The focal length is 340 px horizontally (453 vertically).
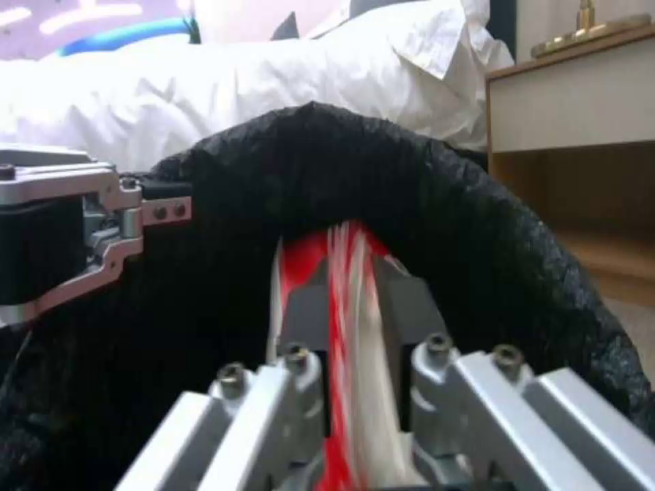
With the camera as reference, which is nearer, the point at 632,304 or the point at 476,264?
the point at 476,264

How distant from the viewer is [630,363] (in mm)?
136

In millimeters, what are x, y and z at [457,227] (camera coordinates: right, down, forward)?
(74, -6, 190)

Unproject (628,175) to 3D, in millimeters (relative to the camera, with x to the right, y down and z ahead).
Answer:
(831, -135, 919)

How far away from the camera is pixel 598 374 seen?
0.142 m

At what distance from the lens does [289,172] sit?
0.685 feet

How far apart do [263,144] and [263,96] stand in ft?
1.559

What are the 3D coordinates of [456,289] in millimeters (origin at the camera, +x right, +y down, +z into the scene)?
(78, 22, 203)

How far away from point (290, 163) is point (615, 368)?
6.89 inches

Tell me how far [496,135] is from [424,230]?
0.858m

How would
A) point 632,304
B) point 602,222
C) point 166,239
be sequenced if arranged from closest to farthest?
point 166,239, point 632,304, point 602,222

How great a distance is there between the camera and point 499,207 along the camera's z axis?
0.175 meters

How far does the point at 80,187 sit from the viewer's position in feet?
0.425

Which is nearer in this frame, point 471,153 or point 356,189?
point 356,189

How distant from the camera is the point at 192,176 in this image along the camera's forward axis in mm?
190

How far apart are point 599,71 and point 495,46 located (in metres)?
0.435

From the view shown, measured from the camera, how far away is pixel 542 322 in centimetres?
16.7

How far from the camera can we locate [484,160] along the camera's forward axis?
1.014 meters

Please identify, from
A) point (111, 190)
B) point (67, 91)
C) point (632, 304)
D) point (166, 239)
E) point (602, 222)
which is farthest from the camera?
point (602, 222)

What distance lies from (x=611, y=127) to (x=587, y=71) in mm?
103

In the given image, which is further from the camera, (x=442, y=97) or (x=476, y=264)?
(x=442, y=97)

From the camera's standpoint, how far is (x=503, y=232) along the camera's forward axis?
174 mm

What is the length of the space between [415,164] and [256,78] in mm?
518
